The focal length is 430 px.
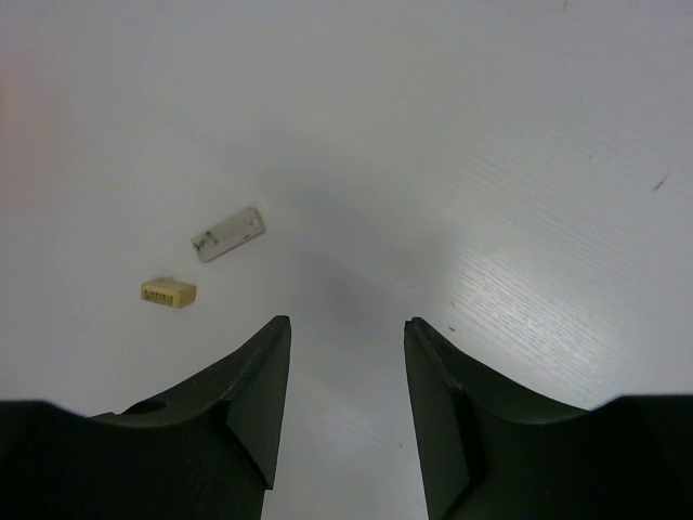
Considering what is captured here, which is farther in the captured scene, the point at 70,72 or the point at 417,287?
the point at 70,72

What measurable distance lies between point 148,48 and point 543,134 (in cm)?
30.4

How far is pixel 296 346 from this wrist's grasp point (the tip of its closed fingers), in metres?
0.172

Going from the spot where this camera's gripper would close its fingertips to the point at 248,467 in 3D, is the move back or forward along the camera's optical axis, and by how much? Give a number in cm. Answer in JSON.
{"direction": "back", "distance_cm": 6.0}

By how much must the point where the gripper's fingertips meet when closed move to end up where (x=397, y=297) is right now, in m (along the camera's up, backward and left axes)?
(-0.001, -0.150, -0.033)

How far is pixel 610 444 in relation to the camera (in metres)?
0.038

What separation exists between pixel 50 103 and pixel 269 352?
1.199 feet

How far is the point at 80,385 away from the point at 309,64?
12.28 inches

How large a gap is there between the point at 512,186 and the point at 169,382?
29.3 cm

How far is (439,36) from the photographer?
0.964 ft

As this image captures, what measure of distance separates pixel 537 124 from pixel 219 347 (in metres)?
0.277

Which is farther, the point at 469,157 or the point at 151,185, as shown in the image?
the point at 151,185

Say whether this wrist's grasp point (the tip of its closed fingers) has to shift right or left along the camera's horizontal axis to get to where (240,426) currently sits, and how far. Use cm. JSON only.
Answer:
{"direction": "left", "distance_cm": 1.9}

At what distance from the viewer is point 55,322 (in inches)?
13.71

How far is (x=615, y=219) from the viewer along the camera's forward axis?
275 mm

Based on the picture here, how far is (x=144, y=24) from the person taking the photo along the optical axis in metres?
0.333

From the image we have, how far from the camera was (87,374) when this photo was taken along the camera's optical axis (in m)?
0.343

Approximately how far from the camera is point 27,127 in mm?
352

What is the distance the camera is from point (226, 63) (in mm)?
321

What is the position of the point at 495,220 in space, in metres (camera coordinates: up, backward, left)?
(0.030, -0.288, -0.095)

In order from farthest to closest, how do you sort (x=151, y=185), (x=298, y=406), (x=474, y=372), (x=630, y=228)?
(x=151, y=185) > (x=298, y=406) > (x=630, y=228) > (x=474, y=372)

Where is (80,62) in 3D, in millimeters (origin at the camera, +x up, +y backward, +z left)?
(165, -343, 223)

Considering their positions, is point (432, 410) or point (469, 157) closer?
point (432, 410)

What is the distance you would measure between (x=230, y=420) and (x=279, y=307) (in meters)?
0.240

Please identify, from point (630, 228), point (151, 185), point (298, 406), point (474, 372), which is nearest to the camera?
point (474, 372)

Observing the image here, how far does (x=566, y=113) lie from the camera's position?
0.918ft

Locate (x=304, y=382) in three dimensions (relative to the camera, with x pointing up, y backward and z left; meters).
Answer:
(-0.086, -0.311, 0.036)
